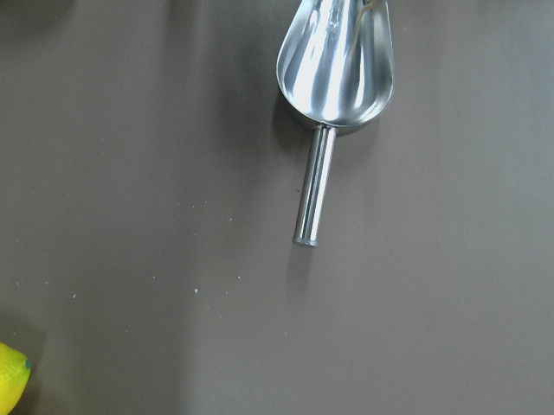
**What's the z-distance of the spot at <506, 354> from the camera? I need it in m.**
0.353 m

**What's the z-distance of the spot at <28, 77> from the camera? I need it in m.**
0.335 m

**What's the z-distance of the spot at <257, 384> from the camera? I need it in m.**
0.331 m

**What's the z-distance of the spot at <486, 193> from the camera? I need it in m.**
0.365 m

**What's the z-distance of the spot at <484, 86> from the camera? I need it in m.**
0.374 m

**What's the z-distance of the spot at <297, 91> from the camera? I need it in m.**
0.332 m

